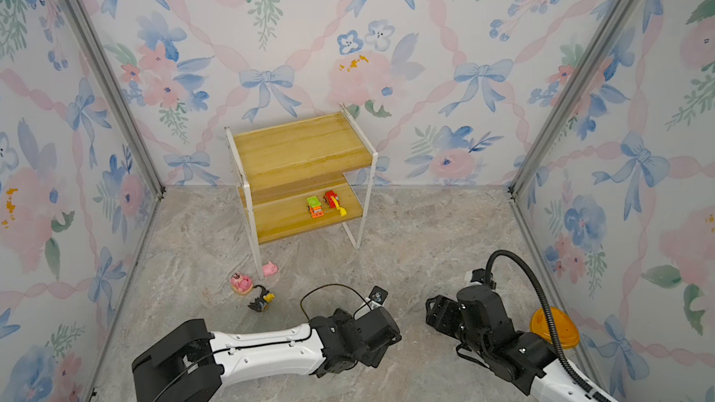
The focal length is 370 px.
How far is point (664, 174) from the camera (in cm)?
74.1
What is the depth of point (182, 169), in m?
1.212
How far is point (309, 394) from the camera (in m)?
0.837
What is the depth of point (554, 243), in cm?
108.7
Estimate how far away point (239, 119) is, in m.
1.074
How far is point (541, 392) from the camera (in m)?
0.539
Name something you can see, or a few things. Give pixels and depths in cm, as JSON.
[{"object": "pink bear donut toy", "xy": [241, 284], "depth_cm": 97.7}, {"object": "black yellow shark toy", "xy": [263, 300], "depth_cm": 94.6}, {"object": "pink pig toy", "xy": [269, 269], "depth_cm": 101.5}]
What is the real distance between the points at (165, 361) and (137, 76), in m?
0.801
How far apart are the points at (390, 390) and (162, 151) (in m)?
0.933
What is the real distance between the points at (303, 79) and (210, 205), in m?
0.487
